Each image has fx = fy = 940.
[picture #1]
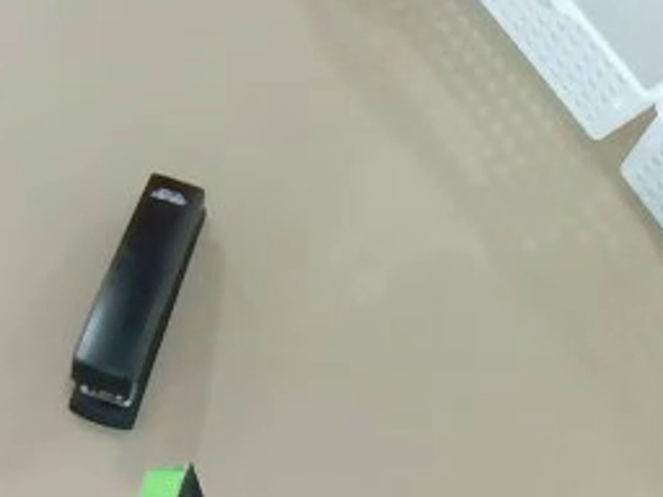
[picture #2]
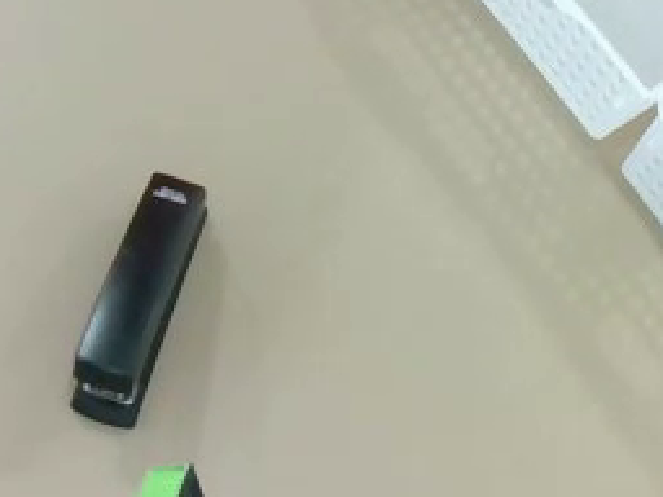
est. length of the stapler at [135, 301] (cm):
12.2
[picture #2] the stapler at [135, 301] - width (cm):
3.2
